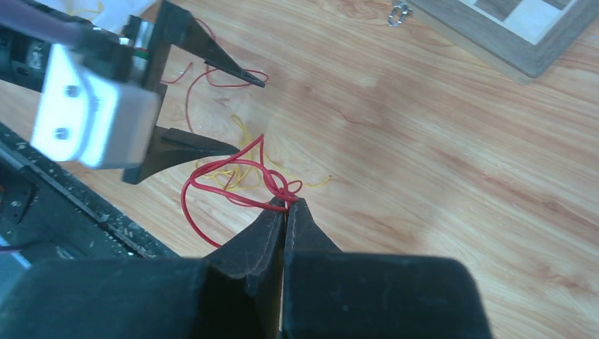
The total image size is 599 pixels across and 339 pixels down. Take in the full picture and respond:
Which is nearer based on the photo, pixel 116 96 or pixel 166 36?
pixel 116 96

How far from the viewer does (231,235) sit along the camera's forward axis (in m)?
0.370

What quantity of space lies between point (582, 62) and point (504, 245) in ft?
0.588

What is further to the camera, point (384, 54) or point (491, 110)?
point (384, 54)

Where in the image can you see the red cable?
(184,203)

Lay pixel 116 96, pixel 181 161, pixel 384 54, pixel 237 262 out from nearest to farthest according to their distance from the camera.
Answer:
pixel 237 262 < pixel 116 96 < pixel 181 161 < pixel 384 54

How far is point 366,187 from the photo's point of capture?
1.063 feet

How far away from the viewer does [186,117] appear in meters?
0.396

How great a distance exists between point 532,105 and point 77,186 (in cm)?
58.4

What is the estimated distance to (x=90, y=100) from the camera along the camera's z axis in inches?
5.00

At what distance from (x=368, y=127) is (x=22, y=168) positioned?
543mm

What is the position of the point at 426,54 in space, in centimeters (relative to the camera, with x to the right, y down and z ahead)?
(13.5, -11.7, 31.0)

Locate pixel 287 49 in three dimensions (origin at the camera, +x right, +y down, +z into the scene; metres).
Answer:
(-0.010, -0.139, 0.357)

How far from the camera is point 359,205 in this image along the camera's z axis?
0.325 metres

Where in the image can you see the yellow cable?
[247,138]

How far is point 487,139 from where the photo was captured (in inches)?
11.46

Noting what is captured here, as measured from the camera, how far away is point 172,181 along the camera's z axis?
0.398m

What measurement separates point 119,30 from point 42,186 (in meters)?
0.276

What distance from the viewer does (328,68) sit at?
341mm
